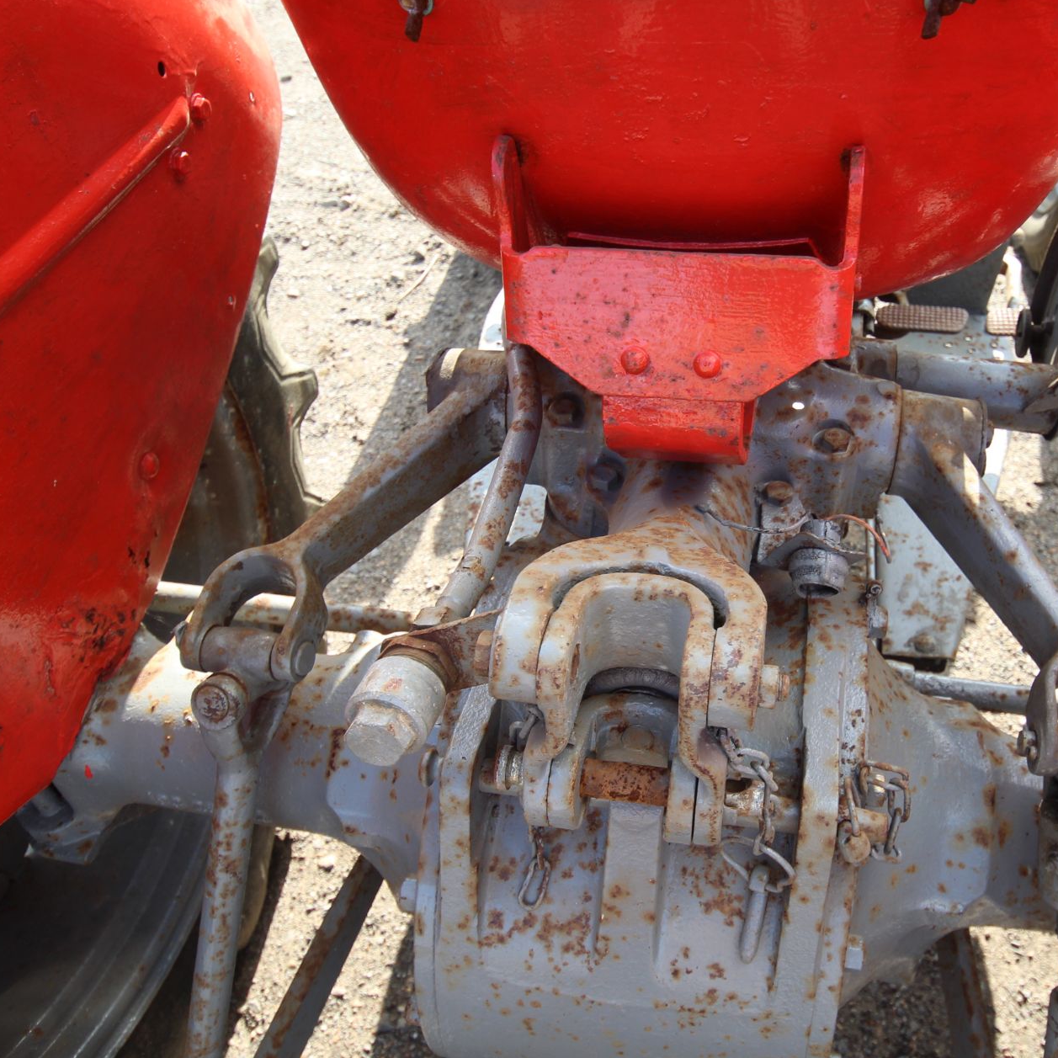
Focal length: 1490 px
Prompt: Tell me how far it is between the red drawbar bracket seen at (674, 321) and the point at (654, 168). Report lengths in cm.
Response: ~8.7 centimeters

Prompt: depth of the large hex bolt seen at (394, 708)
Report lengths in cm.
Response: Close to 77.9 centimeters.

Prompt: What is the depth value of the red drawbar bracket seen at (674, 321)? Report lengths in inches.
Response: Its depth is about 33.7 inches.

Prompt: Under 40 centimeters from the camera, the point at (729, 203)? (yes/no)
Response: No.

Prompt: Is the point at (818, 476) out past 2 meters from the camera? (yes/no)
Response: No.

